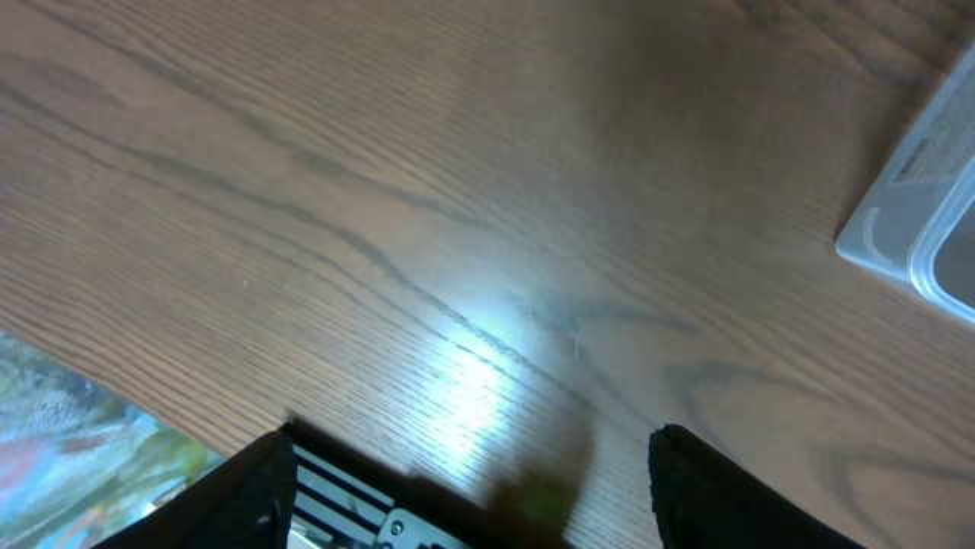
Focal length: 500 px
The sideways correction needed to align the end effector with the container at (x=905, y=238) is 19.5cm to the right.
Ignoring sideways offset, the container is ahead of the fingertips along the gripper's pointing direction by 14.3cm.
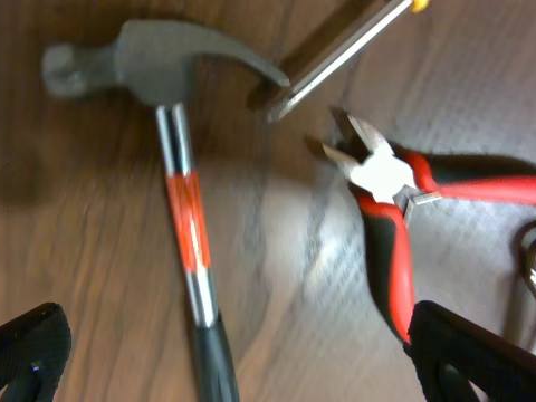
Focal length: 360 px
The sideways correction needed to align the end effector with the pliers is 9.2cm to the right.
Ignoring sideways offset, the pliers are ahead of the fingertips along the gripper's pointing direction by 4.6cm.
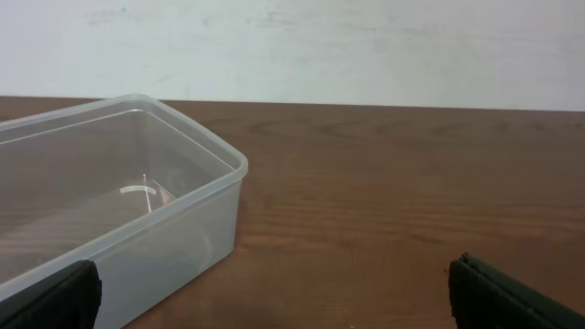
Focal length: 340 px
The sideways correction needed to align the end effector with the container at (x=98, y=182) is 19.9cm to the left.
Ignoring sideways offset, the container is ahead of the fingertips along the gripper's pointing direction by 23.9cm.
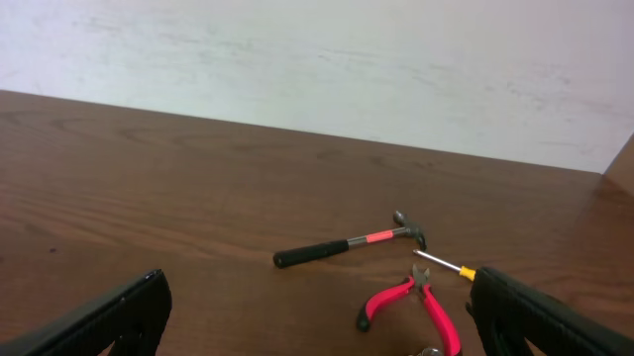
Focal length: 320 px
The sideways correction needed to align the end effector with the hammer is 2.6cm to the left.
Ignoring sideways offset, the pliers are ahead of the fingertips along the gripper's pointing direction by 16.9cm.
